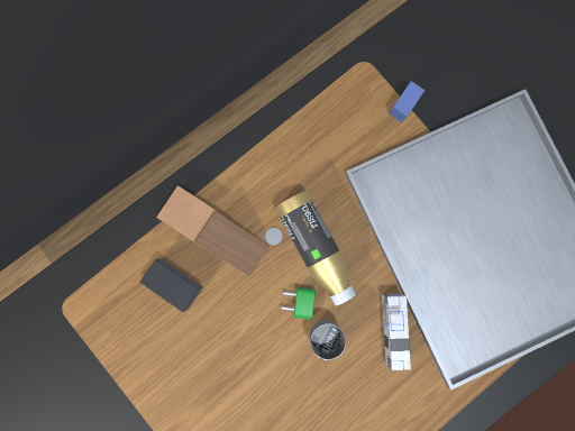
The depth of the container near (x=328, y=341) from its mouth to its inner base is 3.9 centimeters.
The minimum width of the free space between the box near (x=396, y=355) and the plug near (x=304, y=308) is 8.8 centimeters.
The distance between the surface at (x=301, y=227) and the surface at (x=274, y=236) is 5.7 centimeters.
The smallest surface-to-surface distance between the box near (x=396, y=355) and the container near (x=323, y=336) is 5.5 centimeters.
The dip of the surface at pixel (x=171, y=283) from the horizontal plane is 0 deg.
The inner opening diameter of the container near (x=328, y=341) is 4.1 centimeters.
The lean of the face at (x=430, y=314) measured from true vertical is 90 deg.
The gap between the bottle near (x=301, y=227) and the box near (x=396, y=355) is 3.7 centimeters.
